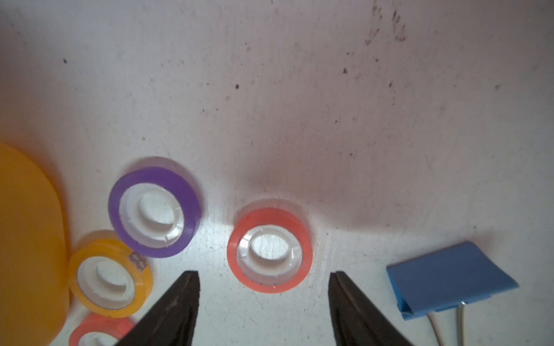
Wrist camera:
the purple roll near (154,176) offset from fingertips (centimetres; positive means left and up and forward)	[+6.7, +3.6, +3.6]
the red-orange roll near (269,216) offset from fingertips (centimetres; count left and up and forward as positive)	[+0.1, +1.5, +2.9]
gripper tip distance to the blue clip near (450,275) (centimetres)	10.1
